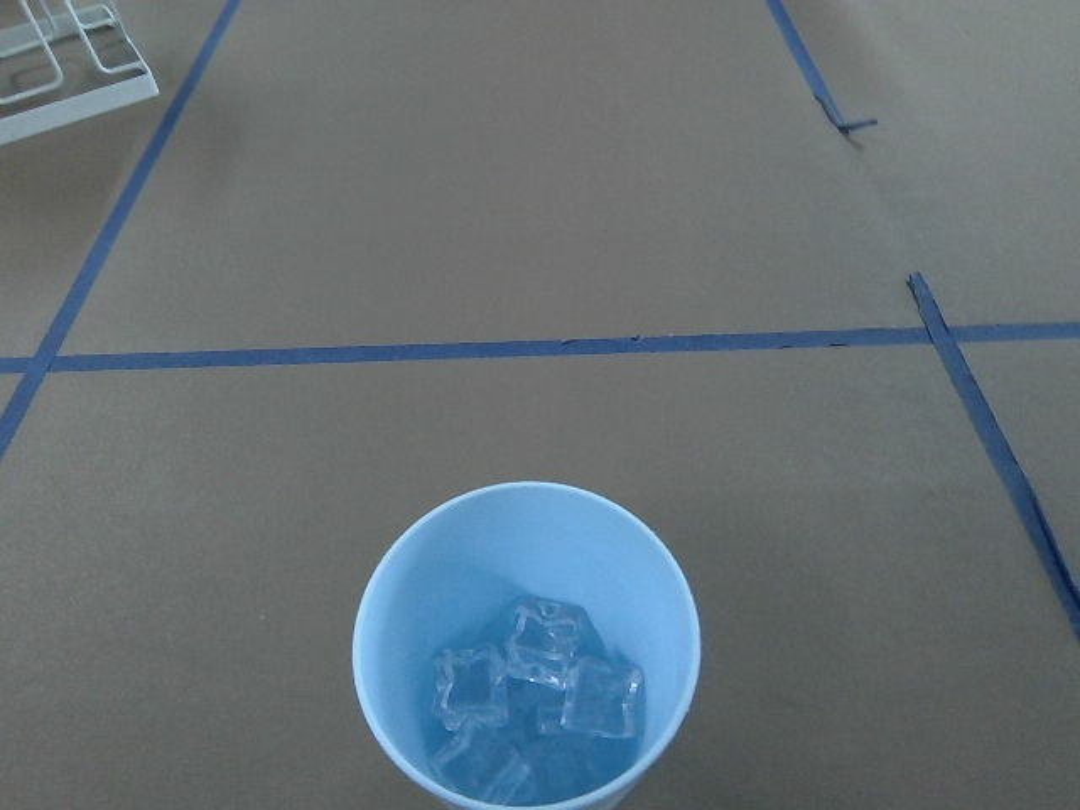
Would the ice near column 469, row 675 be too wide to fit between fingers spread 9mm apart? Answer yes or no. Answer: Yes.
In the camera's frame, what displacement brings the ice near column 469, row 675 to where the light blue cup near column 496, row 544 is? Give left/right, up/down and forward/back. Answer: 8mm right; 38mm up; 8mm back.
